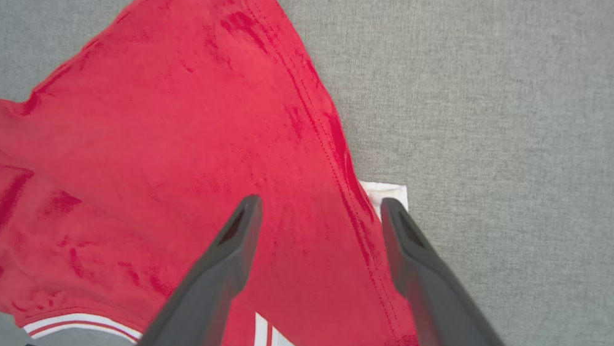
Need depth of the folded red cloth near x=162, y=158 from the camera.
About 18.9 centimetres.
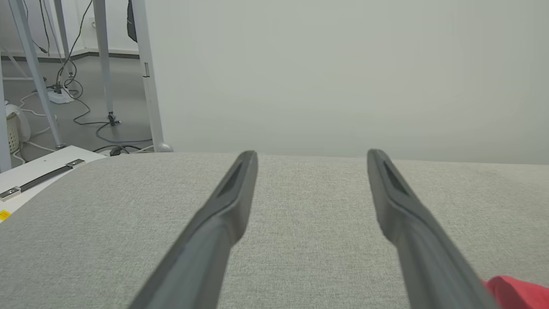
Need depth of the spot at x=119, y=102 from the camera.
About 171.0 centimetres.
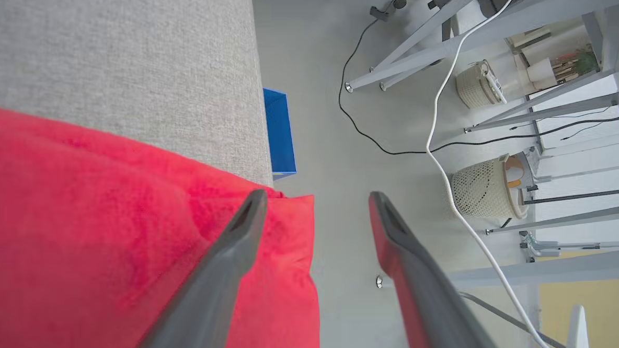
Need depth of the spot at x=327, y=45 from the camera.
About 121.2 centimetres.
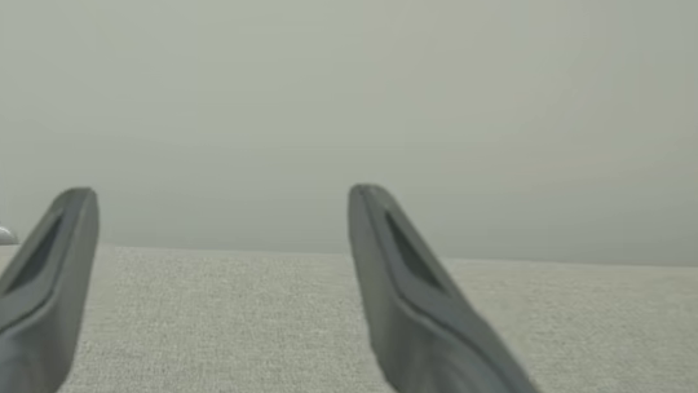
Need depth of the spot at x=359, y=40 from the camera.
About 61.5 centimetres.
